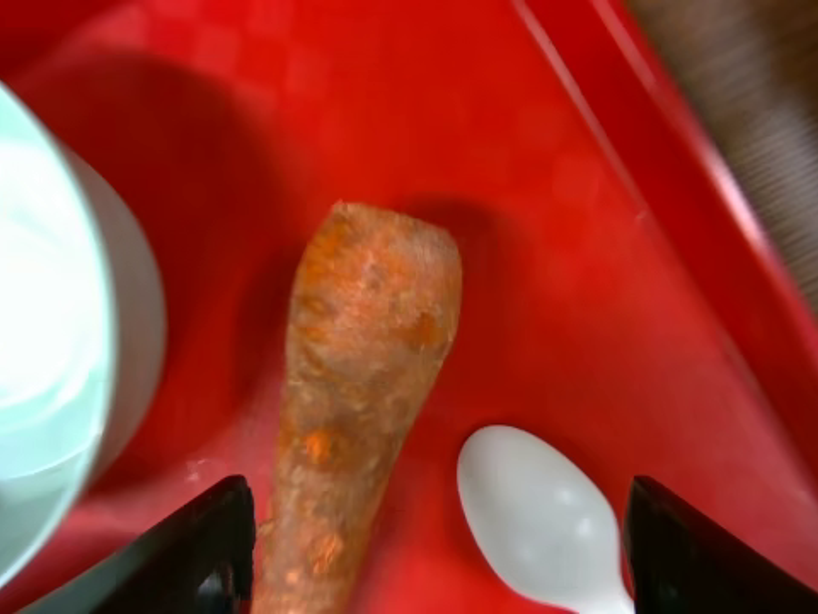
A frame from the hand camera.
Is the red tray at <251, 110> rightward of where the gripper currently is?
nope

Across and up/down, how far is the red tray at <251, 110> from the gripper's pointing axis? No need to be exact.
5 cm left, 6 cm up

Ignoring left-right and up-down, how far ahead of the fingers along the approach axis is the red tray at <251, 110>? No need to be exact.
8 cm

